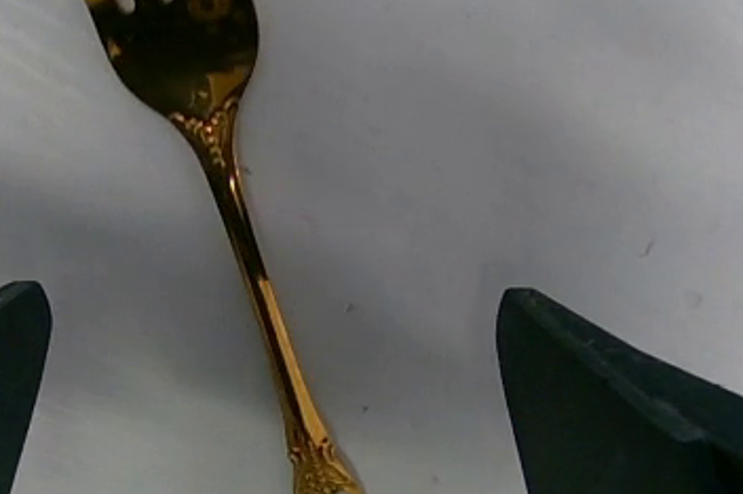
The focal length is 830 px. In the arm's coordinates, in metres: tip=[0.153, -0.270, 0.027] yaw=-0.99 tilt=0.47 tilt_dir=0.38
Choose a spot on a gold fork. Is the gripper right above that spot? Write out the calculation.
Gold fork: pixel (237, 197)
Going straight down, the gripper lands at: (267, 280)
Error right in the image ≈ -0.006 m
Error up in the image ≈ 0.017 m
Image right, in the arm's axes = (cos(yaw), sin(yaw)) = (cos(-0.99), sin(-0.99)) = (0.549, -0.836)
Image up, in the arm's axes = (-sin(yaw), cos(yaw)) = (0.836, 0.549)
Move = error right × image right + error up × image up = -0.006 × (0.549, -0.836) + 0.017 × (0.836, 0.549) = (0.011, 0.014) m
Target = tip + move = (0.153, -0.270) + (0.011, 0.014) = (0.164, -0.256) m
Length of the move = √(0.011² + 0.014²) = 0.018 m
Lined up (within 0.02 m)? 0.018 < 0.02, so yes
